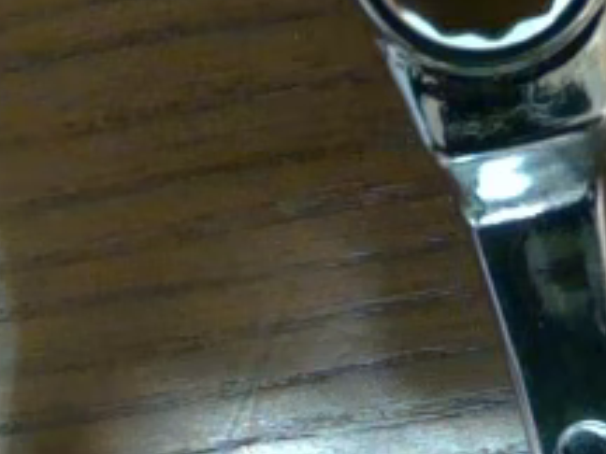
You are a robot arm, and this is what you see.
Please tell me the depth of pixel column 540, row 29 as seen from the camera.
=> Roughly 6.8 cm.
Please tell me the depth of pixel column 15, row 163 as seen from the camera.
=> Roughly 8.3 cm.
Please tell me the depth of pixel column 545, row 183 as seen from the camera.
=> Roughly 7.4 cm.
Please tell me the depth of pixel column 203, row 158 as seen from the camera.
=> Roughly 8.0 cm.
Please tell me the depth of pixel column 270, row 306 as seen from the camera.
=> Roughly 8.4 cm.
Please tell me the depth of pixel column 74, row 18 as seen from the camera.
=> Roughly 7.8 cm.
